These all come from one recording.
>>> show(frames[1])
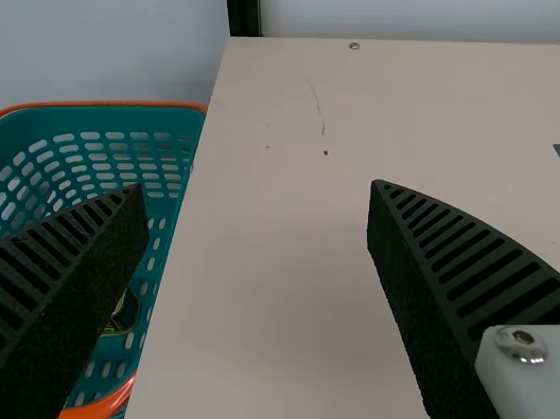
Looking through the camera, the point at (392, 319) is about 30.0 centimetres away.
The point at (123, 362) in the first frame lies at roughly 50.7 centimetres from the camera.
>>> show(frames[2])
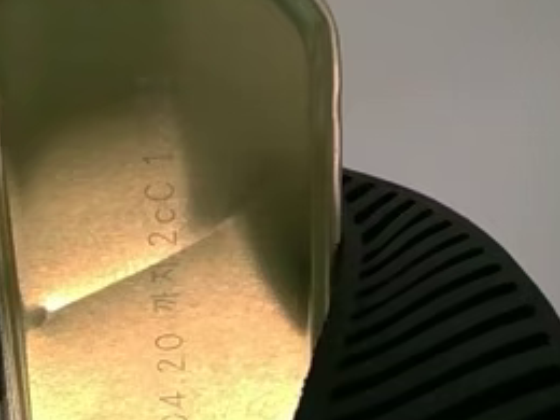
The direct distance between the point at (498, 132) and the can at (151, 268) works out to 22.2 centimetres.
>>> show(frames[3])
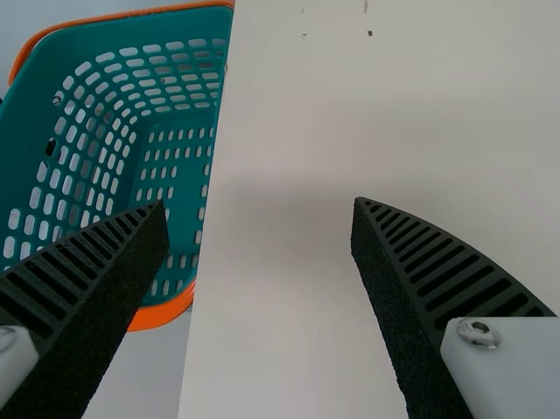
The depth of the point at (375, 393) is 19.1 centimetres.
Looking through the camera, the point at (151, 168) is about 55.5 centimetres away.
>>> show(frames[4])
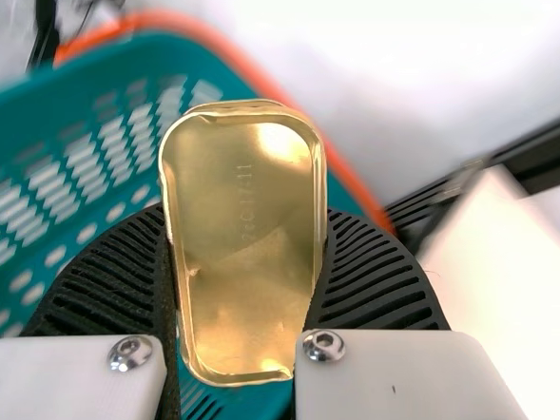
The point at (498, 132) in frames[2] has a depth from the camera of 30.9 centimetres.
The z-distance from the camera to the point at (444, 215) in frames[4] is 29.3 centimetres.
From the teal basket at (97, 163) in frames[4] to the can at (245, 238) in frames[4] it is 29.9 centimetres.
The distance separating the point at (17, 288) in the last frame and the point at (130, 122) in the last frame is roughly 20.3 centimetres.
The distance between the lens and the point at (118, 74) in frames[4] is 28.4 centimetres.
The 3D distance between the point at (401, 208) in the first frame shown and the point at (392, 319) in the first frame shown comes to 20.8 centimetres.
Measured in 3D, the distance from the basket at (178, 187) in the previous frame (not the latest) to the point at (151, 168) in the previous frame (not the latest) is 6.4 centimetres.
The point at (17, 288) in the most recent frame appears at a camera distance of 36.7 centimetres.
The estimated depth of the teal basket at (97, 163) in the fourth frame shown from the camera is 35.4 centimetres.
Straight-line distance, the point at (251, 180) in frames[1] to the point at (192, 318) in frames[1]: 13.8 centimetres.
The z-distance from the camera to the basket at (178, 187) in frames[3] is 53.2 centimetres.
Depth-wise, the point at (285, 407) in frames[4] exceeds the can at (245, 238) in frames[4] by 10.5 centimetres.
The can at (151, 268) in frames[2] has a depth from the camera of 11.1 centimetres.
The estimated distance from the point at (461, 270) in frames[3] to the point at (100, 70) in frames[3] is 54.3 centimetres.
